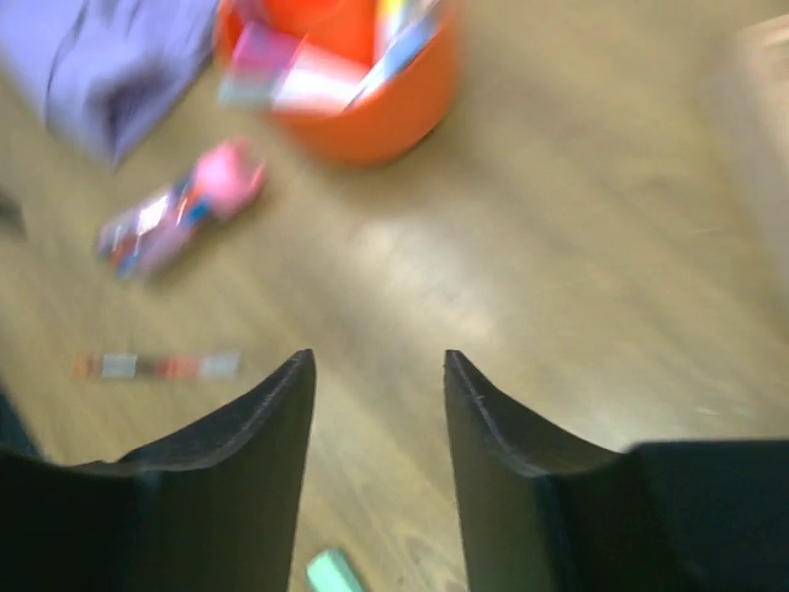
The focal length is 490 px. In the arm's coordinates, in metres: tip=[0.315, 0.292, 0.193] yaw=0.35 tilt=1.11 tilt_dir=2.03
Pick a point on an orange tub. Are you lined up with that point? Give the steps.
Orange tub: at (387, 123)
Going straight down, the gripper lands at: (447, 387)
Offset right in the image ≈ -0.024 m
Offset up in the image ≈ 0.159 m
Image right, in the arm's axes = (cos(yaw), sin(yaw)) = (cos(0.35), sin(0.35)) = (0.939, 0.343)
Image up, in the arm's axes = (-sin(yaw), cos(yaw)) = (-0.343, 0.939)
Move = offset right × image right + offset up × image up = -0.024 × (0.939, 0.343) + 0.159 × (-0.343, 0.939) = (-0.077, 0.141) m
New position = tip + move = (0.315, 0.292) + (-0.077, 0.141) = (0.238, 0.433) m
Distance to move = √((-0.077)² + 0.141²) = 0.161 m
Lined up (within 0.02 m)? 0.161 ≥ 0.02, so no
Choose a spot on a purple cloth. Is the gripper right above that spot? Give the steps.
Purple cloth: at (102, 67)
Going straight down, the gripper lands at: (447, 387)
Offset right in the image ≈ -0.255 m
Offset up in the image ≈ 0.249 m
Image right, in the arm's axes = (cos(yaw), sin(yaw)) = (cos(0.35), sin(0.35)) = (0.939, 0.343)
Image up, in the arm's axes = (-sin(yaw), cos(yaw)) = (-0.343, 0.939)
Move = offset right × image right + offset up × image up = -0.255 × (0.939, 0.343) + 0.249 × (-0.343, 0.939) = (-0.325, 0.146) m
New position = tip + move = (0.315, 0.292) + (-0.325, 0.146) = (-0.010, 0.438) m
Distance to move = √((-0.325)² + 0.146²) = 0.356 m
Lined up (within 0.02 m)? 0.356 ≥ 0.02, so no
